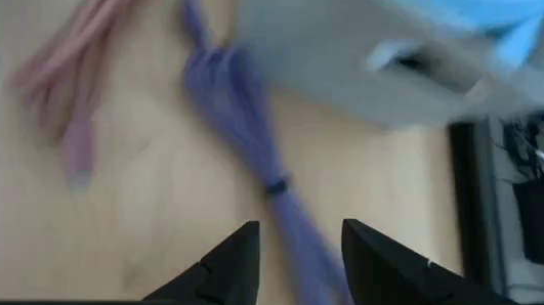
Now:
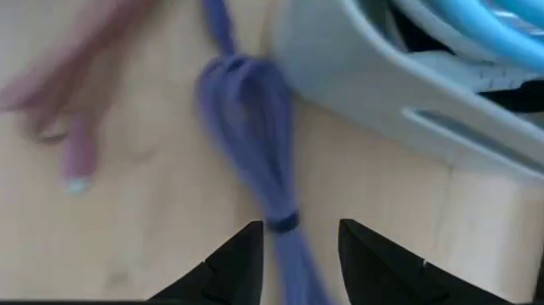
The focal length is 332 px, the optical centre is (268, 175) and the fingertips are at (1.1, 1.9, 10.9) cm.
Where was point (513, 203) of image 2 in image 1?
[425, 150]
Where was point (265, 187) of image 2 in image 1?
[259, 156]
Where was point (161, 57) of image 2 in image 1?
[144, 56]
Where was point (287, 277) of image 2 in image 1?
[289, 240]
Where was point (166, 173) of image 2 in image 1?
[165, 161]
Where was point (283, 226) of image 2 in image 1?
[279, 188]
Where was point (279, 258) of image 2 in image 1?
[278, 219]
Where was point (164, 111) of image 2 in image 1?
[153, 104]
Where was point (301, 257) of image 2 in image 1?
[299, 217]
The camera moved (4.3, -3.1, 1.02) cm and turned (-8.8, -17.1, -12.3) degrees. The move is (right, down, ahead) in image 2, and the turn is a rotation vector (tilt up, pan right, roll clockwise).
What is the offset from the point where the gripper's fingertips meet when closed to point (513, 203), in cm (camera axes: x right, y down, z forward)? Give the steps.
Match in image 1: (425, 150)
Lens distortion: small
Without the rotation = (425, 150) rotated by (8.8, 17.1, 12.3) degrees = (584, 141)
Shift in x = 584 - 513 = 71 px
Pixels from centre = 584 - 268 = 316 px
Depth = (focal length × move right - pixels from centre × move ahead) / shift = (332 × 4.3 - 316 × 1.02) / 71 = (1427.6 - 322.32) / 71 = 1105.28 / 71 = 15.6 cm
Right of the camera ≈ 11.7 cm
Down from the camera ≈ 1.3 cm
Offset = (right, down, depth) - fingertips = (11.7, 1.3, 15.6) - (1.1, 1.9, 10.9) = (10.6, -0.6, 4.7) cm
Is that point where the fingertips would close? no
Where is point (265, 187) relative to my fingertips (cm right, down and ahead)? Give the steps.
Match in image 1: (259, 156)
Lens distortion: small
Without the rotation = (259, 156) rotated by (8.8, 17.1, 12.3) degrees = (371, 112)
Shift in x = 371 - 265 = 106 px
Pixels from centre = 371 - 268 = 103 px
Depth = (focal length × move right - pixels from centre × move ahead) / shift = (332 × 4.3 - 103 × 1.02) / 106 = (1427.6 - 105.06) / 106 = 1322.54 / 106 = 12.5 cm
Right of the camera = (x - centre x) × depth / focal length = (265 - 268) × 12.5 / 332 = -0.1 cm
Down from the camera = (y - centre y) × depth / focal length = (187 - 175) × 12.5 / 332 = 0.5 cm
Offset = (right, down, depth) - fingertips = (-0.1, 0.5, 12.5) - (1.1, 1.9, 10.9) = (-1.2, -1.4, 1.6) cm
Is that point where the fingertips would close? no
